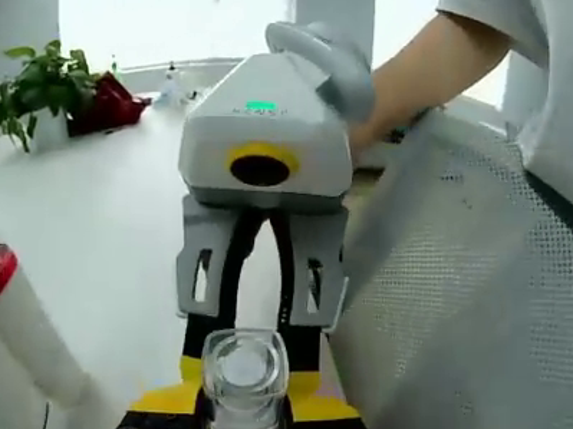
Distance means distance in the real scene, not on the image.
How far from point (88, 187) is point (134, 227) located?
0.199 metres

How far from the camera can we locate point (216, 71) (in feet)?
6.627

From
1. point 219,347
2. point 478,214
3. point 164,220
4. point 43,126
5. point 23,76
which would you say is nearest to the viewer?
point 219,347

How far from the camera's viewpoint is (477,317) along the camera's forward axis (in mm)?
165

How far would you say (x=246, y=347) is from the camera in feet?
0.318

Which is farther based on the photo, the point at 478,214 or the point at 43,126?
the point at 43,126

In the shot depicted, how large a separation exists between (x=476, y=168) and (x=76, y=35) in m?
2.546

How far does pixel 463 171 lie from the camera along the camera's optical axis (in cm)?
19.9

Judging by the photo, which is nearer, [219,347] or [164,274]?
[219,347]

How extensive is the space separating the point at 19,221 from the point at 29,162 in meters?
0.385

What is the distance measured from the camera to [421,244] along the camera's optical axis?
222 millimetres

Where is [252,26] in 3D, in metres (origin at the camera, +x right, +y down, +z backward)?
(-0.202, -1.439, -1.985)

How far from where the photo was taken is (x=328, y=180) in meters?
0.130

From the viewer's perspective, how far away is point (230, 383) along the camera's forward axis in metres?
0.084

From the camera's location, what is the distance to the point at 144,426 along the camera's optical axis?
0.200 feet

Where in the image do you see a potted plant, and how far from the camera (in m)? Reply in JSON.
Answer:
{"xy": [42, 88], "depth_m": 0.569}

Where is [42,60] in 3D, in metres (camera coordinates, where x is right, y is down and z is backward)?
(-0.656, -0.475, -0.572)

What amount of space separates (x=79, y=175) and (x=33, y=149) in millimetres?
363
